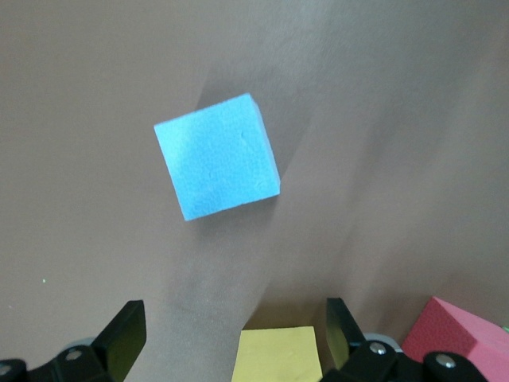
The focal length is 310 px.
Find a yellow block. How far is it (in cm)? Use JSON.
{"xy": [271, 354], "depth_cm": 22.2}
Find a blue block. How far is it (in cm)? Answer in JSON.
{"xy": [216, 150], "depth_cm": 17.8}
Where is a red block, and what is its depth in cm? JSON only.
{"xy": [444, 328], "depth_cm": 20.9}
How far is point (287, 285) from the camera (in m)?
0.25
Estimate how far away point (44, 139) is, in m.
0.25
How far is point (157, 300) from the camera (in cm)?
26.0
